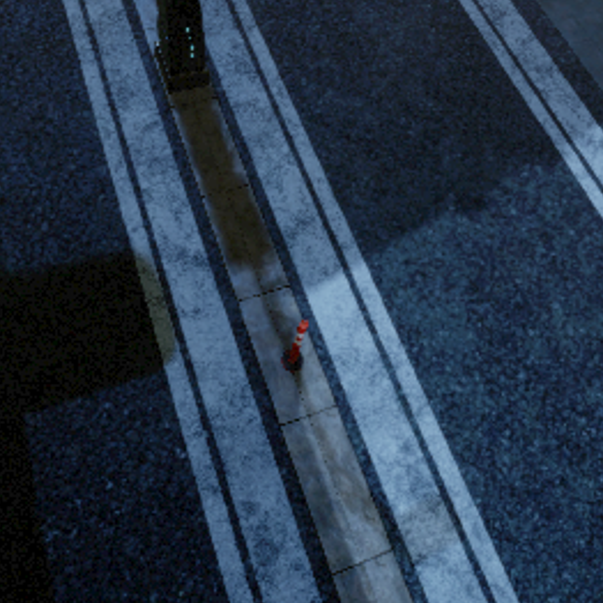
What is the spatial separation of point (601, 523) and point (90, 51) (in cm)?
724

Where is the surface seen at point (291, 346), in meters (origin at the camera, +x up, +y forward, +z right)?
(-0.36, 7.28, -0.10)

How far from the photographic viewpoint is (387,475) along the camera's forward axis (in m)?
6.98

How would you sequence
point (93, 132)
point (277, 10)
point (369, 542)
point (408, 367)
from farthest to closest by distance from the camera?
point (277, 10)
point (93, 132)
point (408, 367)
point (369, 542)

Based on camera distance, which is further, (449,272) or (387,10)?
(387,10)

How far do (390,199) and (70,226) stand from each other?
11.2 feet

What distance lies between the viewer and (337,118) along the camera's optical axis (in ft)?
27.6

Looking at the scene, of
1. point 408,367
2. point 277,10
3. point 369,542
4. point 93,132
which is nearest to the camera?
point 369,542

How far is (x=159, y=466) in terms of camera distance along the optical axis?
676cm

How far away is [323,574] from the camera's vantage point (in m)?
6.63

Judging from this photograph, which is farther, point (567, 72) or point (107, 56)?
point (567, 72)

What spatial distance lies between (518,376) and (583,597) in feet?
6.09

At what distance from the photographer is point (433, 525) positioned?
6.84 m

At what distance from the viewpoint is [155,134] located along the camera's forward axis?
26.5 feet

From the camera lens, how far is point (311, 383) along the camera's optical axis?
7.17m

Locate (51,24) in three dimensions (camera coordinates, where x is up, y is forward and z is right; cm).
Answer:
(340, 850, -306)

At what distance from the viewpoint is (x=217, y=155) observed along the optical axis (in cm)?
801

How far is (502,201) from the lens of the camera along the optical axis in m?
8.21

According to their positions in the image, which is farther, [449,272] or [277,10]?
[277,10]

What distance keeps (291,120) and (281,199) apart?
3.48 feet

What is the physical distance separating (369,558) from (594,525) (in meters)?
2.04

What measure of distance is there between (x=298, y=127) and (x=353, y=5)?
218 cm

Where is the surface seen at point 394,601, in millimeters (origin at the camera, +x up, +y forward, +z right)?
(-2331, 6567, 750)
